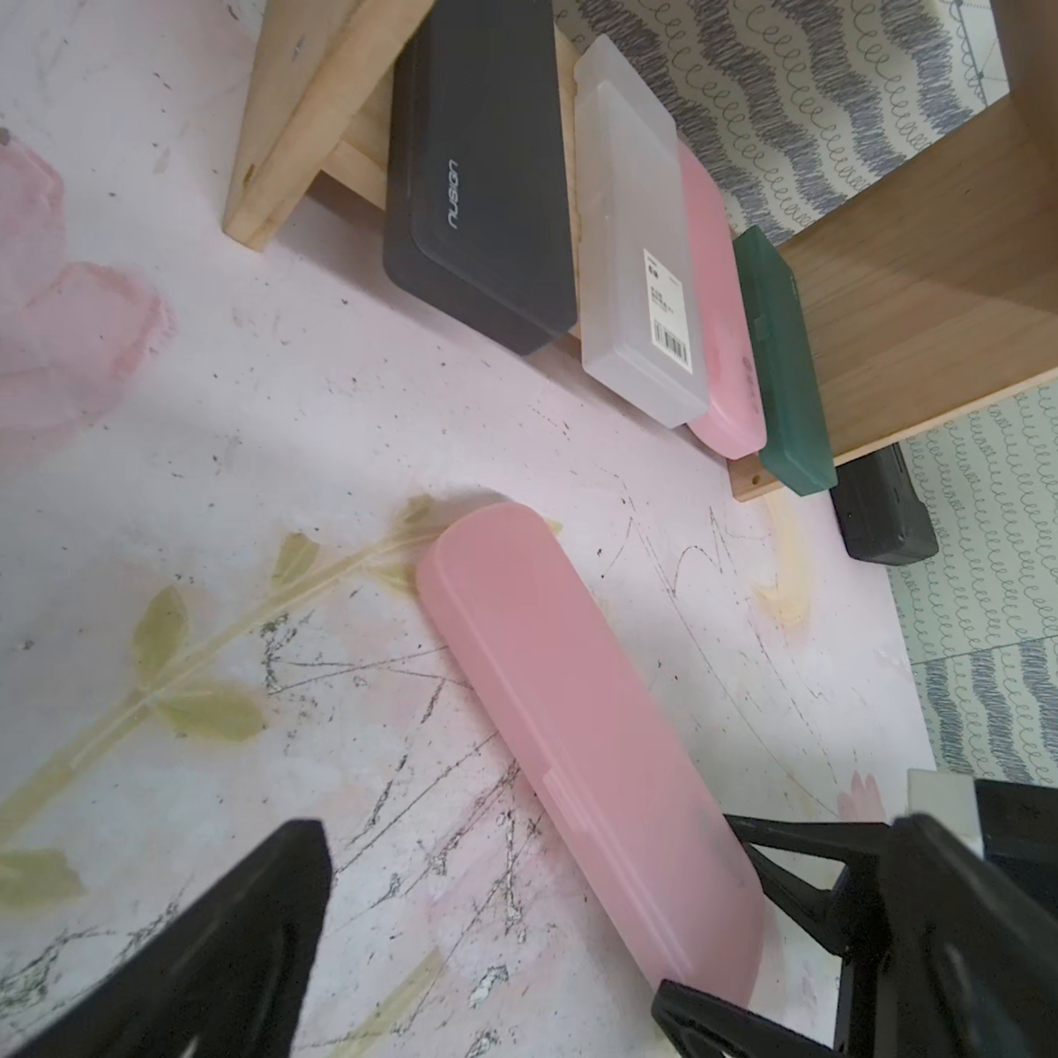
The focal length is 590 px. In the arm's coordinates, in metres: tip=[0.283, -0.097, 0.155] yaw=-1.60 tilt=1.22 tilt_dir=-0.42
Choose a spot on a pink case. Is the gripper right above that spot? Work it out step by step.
Pink case: pixel (585, 729)
Spot straight below the gripper: (266, 888)
Offset right in the image ≈ 0.098 m
Offset up in the image ≈ 0.056 m
Image right, in the arm's axes = (cos(yaw), sin(yaw)) = (cos(-1.60), sin(-1.60)) = (-0.029, -1.000)
Image up, in the arm's axes = (-sin(yaw), cos(yaw)) = (1.000, -0.029)
Move = offset right · image right + offset up · image up = 0.098 · (-0.029, -1.000) + 0.056 · (1.000, -0.029) = (0.053, -0.100) m
Target = tip + move = (0.283, -0.097) + (0.053, -0.100) = (0.336, -0.197) m
Length of the move = √(0.053² + (-0.100)²) = 0.113 m
Lined up (within 0.02 m)? 0.113 ≥ 0.02, so no
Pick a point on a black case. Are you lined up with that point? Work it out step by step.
Black case: pixel (480, 204)
Spot straight below the gripper: (266, 888)
Offset right in the image ≈ -0.025 m (measured parallel to the ground, though from here the point appears right of the landing spot)
Offset up in the image ≈ 0.184 m
Image right, in the arm's axes = (cos(yaw), sin(yaw)) = (cos(-1.60), sin(-1.60)) = (-0.029, -1.000)
Image up, in the arm's axes = (-sin(yaw), cos(yaw)) = (1.000, -0.029)
Move = offset right · image right + offset up · image up = -0.025 · (-0.029, -1.000) + 0.184 · (1.000, -0.029) = (0.185, 0.020) m
Target = tip + move = (0.283, -0.097) + (0.185, 0.020) = (0.468, -0.077) m
Length of the move = √(0.185² + 0.020²) = 0.186 m
Lined up (within 0.02 m)? 0.186 ≥ 0.02, so no
